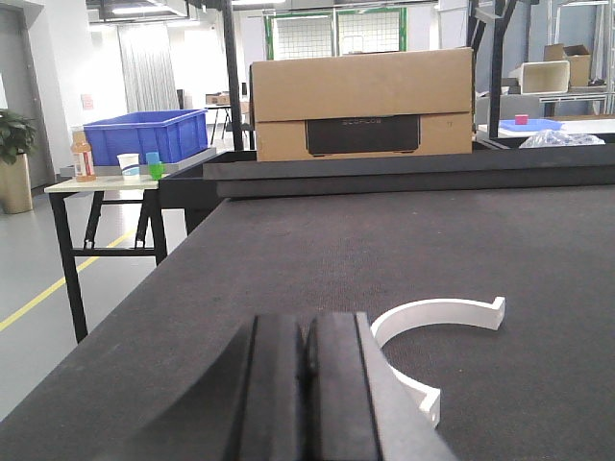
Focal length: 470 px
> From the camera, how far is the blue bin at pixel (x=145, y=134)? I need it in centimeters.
160.4 centimeters
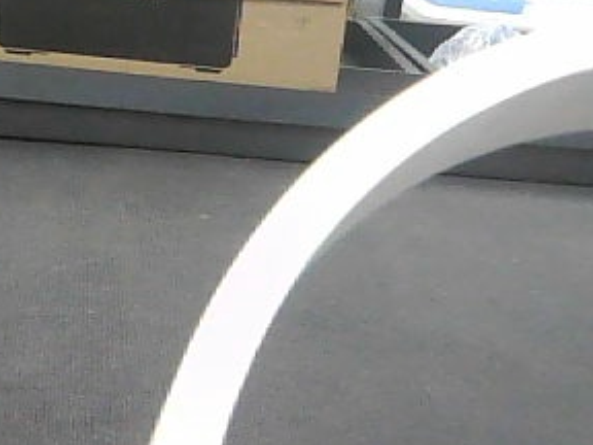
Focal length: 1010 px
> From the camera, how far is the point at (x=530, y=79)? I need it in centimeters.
12.3 centimeters
